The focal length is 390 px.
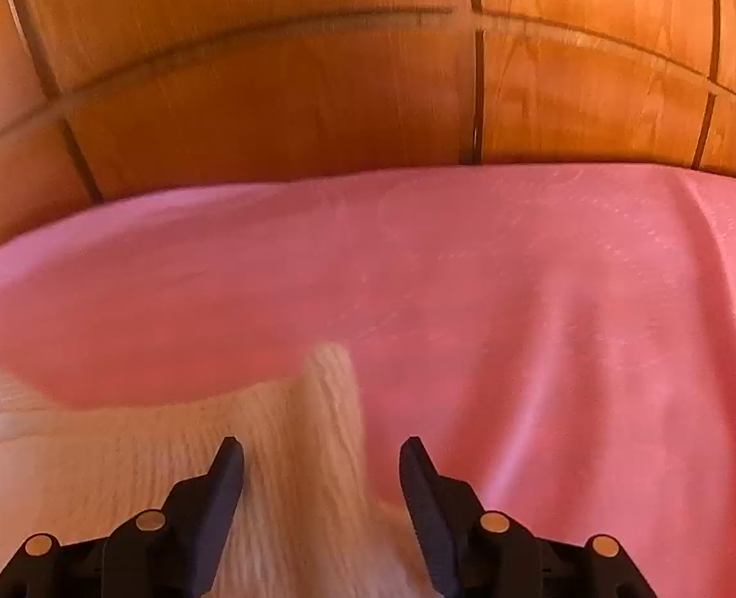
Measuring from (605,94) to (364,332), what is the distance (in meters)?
0.352

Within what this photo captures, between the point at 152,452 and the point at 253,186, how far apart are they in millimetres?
256

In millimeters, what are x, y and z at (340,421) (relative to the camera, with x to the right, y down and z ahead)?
(-9, 41, 129)

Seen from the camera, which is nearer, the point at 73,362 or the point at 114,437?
the point at 114,437

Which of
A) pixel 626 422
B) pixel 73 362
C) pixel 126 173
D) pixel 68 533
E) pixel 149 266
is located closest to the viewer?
pixel 68 533

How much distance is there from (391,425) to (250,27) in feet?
0.994

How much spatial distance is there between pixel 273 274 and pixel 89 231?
20.6 cm

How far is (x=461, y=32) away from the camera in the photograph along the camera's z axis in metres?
0.273

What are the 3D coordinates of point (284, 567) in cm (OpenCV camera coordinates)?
(-2.4, 8.0, 9.7)

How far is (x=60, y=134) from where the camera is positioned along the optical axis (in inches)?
10.55

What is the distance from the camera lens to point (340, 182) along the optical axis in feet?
0.967

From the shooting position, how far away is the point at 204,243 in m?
0.260

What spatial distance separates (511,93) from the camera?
315mm

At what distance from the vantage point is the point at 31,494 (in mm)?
104

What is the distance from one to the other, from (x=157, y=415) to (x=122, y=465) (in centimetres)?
2.5

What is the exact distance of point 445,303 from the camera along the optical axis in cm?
20.0

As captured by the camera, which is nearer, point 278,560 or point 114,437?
point 278,560

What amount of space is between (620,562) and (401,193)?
25.6 cm

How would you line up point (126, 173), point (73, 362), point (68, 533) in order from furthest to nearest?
point (126, 173)
point (73, 362)
point (68, 533)

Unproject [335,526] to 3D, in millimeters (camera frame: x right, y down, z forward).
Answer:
(-8, 68, 104)

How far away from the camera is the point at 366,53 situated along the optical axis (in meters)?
0.279

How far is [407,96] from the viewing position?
12.17 inches

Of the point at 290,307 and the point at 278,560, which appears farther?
the point at 290,307
